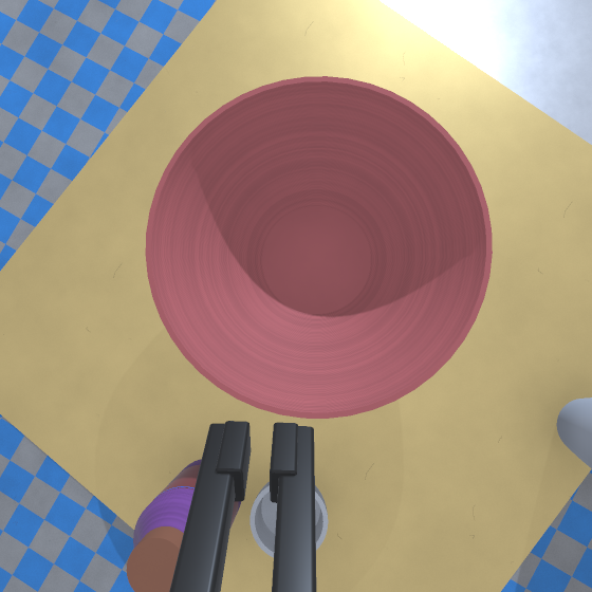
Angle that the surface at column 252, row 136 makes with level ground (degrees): 50
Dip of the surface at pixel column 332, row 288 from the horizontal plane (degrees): 0
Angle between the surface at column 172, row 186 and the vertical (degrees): 33
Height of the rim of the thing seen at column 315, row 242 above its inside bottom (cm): 6.5
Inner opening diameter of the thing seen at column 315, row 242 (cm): 19.5
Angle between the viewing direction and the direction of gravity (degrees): 5
